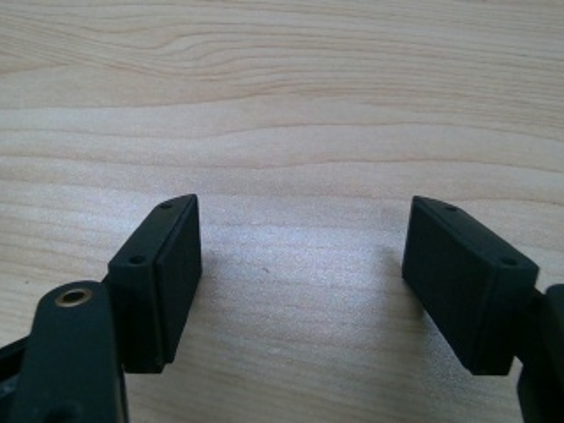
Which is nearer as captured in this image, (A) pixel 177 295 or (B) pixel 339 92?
(A) pixel 177 295

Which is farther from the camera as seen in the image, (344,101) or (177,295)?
(344,101)

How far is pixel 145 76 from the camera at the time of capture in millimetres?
143

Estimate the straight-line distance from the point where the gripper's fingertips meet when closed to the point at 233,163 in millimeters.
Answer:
34

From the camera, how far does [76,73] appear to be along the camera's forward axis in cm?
14.3

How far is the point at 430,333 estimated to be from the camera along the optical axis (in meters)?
0.101

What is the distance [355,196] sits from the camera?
12.1cm

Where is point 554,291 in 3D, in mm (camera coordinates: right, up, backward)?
(45, -13, -63)

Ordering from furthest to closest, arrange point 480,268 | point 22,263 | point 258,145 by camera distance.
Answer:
point 258,145 > point 22,263 > point 480,268

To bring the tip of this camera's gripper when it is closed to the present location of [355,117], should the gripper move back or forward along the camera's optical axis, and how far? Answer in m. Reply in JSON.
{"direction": "forward", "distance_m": 0.025}

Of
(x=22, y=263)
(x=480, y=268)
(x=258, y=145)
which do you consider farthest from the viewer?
(x=258, y=145)

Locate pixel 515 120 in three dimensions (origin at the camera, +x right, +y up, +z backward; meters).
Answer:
(0.085, 0.033, -0.140)

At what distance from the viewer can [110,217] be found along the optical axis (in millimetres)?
114

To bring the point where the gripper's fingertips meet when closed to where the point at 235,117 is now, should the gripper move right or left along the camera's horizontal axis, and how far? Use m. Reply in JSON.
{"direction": "left", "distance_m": 0.023}

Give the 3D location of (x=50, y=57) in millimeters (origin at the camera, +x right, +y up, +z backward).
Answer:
(-91, 61, -147)

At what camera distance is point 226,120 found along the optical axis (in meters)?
0.134

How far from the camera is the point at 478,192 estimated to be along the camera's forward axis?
0.124 m

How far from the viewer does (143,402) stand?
3.58 inches

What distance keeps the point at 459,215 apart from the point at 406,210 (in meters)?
0.036

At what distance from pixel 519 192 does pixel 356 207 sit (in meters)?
0.054

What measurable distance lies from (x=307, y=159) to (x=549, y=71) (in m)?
0.108

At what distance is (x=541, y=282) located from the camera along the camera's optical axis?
110 mm

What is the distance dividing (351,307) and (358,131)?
6.2cm

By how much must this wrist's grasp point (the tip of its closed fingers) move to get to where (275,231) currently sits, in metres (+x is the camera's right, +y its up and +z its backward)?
(-0.008, 0.000, -0.002)

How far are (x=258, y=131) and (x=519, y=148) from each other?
0.090 metres

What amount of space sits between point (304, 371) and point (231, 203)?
52mm

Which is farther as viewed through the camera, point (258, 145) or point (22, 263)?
point (258, 145)
